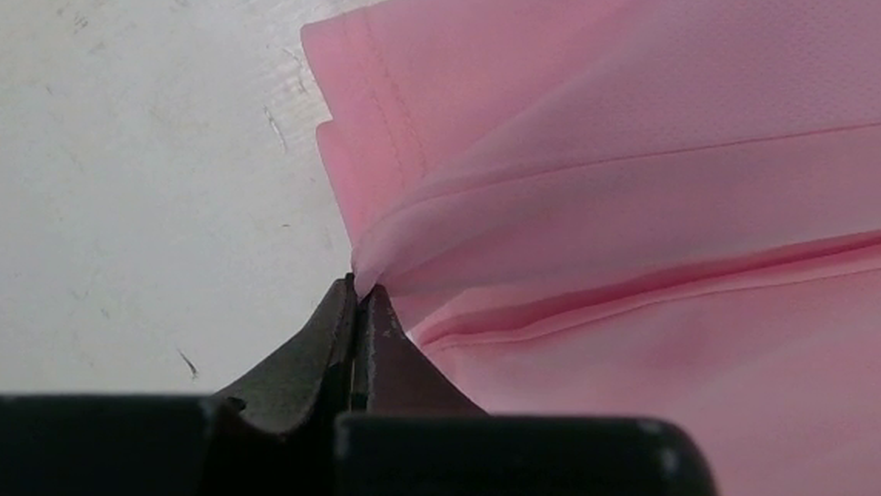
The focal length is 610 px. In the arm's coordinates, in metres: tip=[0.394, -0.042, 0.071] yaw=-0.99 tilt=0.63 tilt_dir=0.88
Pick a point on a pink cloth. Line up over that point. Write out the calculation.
Pink cloth: at (607, 170)
Spot straight below the gripper: (383, 266)
Gap right in the image: about 0.058 m
Gap up in the image: about 0.029 m
Image right, in the arm's axes = (cos(yaw), sin(yaw)) = (cos(-0.99), sin(-0.99)) = (0.549, -0.836)
Image up, in the arm's axes = (-sin(yaw), cos(yaw)) = (0.836, 0.549)
Move = gap right * image right + gap up * image up = 0.058 * (0.549, -0.836) + 0.029 * (0.836, 0.549) = (0.056, -0.033) m
New position = tip + move = (0.394, -0.042) + (0.056, -0.033) = (0.450, -0.075) m
Length of the move = sqrt(0.056^2 + (-0.033)^2) = 0.065 m
Lined up already (within 0.02 m)? 0.065 >= 0.02, so no
